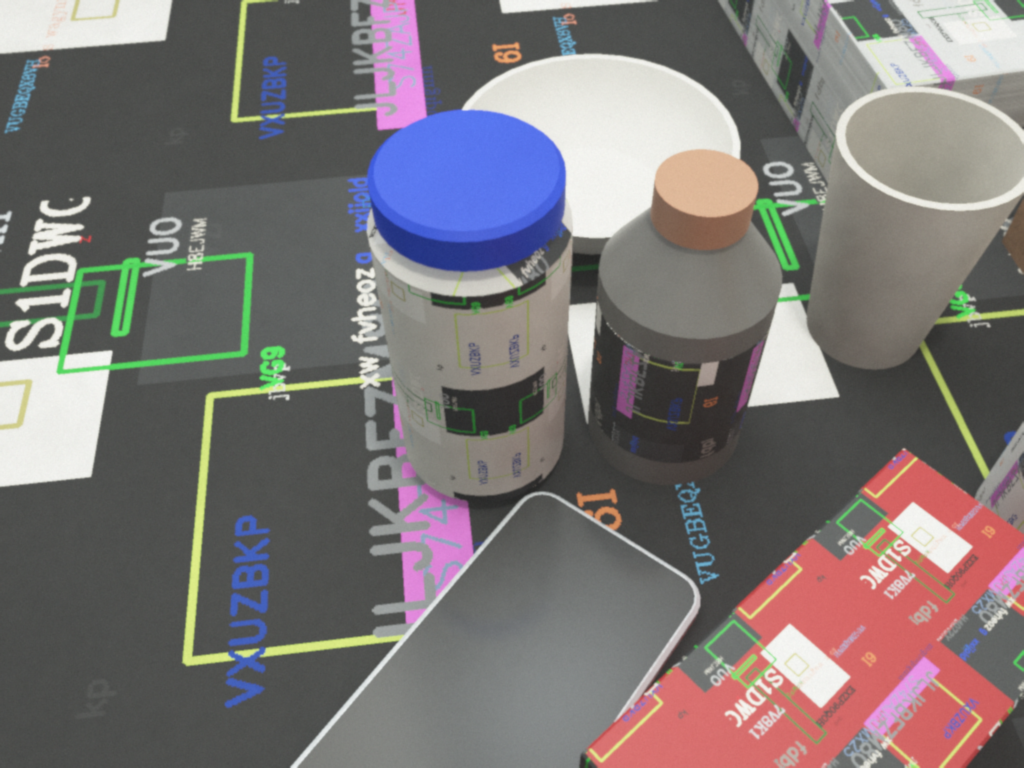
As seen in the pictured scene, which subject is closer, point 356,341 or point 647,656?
point 647,656

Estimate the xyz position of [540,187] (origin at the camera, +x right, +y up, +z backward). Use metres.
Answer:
(0.008, 0.053, -0.267)

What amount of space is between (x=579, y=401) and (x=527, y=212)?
5.54 inches

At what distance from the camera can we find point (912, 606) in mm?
252

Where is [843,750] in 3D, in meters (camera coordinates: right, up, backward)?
(0.077, -0.085, -0.230)

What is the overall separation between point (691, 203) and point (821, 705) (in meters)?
0.139

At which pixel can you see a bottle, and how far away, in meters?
[681, 322], 0.299 meters

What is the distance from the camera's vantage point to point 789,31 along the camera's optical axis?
480 millimetres

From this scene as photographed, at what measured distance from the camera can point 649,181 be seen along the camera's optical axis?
46.3 centimetres

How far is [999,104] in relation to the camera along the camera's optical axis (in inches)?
16.45

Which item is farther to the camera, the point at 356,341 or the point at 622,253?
the point at 356,341

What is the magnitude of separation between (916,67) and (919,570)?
24.0cm

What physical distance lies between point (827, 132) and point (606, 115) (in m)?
0.103

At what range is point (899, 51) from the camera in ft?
1.359

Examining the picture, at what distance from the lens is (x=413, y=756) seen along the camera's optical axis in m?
0.298

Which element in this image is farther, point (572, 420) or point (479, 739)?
point (572, 420)

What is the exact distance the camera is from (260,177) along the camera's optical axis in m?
0.476

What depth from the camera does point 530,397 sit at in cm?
31.5
